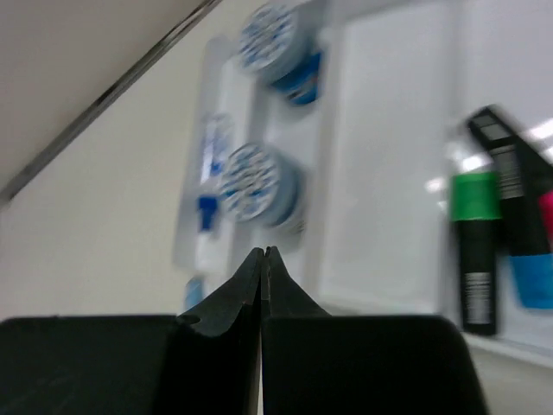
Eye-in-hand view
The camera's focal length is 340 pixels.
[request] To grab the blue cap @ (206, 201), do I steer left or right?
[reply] Left
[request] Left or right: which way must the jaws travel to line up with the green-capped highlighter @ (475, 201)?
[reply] Right
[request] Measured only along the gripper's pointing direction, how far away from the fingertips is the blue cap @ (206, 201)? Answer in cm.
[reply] ~15.4 centimetres
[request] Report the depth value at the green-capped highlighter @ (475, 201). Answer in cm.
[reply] ~22.1 centimetres
